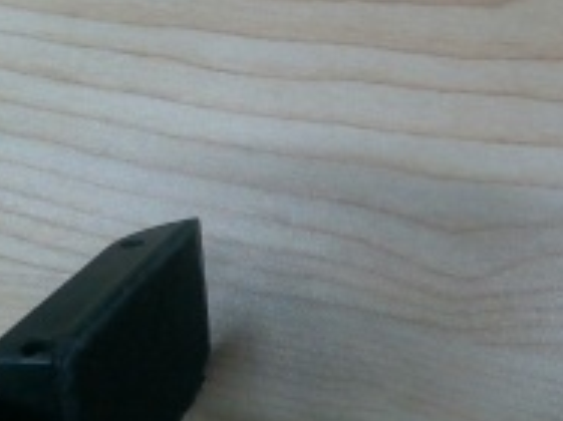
distance camera to the point at (22, 302)	116 millimeters
the point at (25, 13)-the point at (383, 410) closer to camera	the point at (383, 410)
nearer the camera, the point at (429, 392) or the point at (173, 215)	the point at (429, 392)
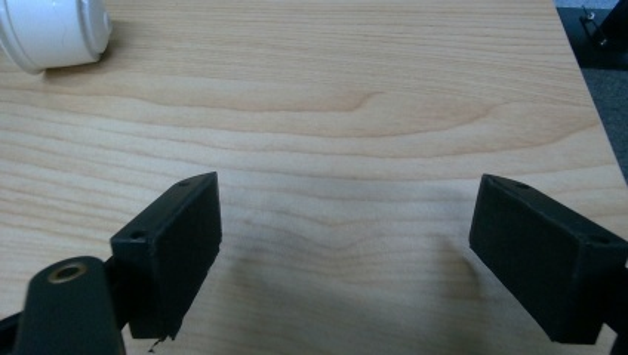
distance camera to the point at (307, 230)	113 millimeters
the point at (384, 274)-the point at (178, 318) closer to camera	the point at (178, 318)
nearer the camera, the point at (582, 337) or the point at (575, 93)	the point at (582, 337)
